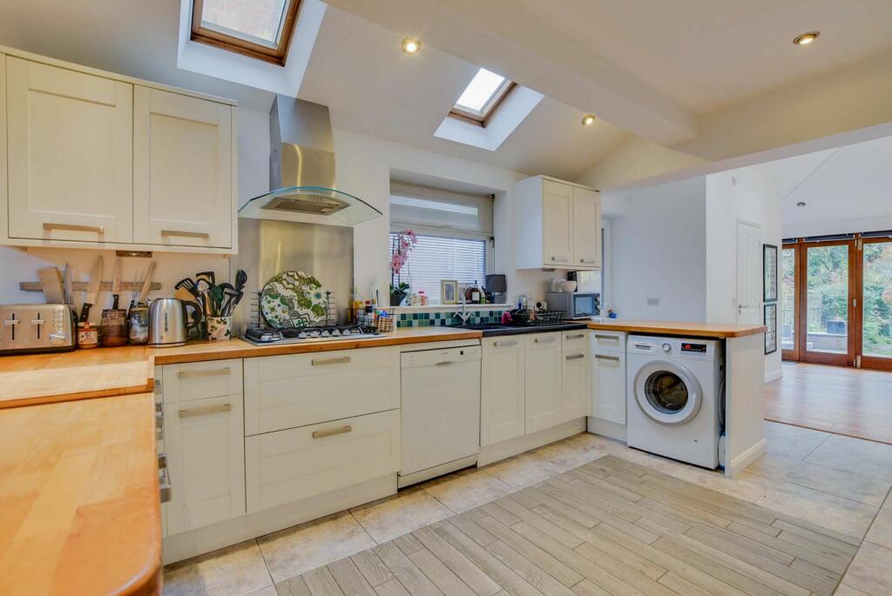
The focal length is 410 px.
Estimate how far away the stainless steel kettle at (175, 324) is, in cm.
204.9
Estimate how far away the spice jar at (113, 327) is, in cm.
205.7
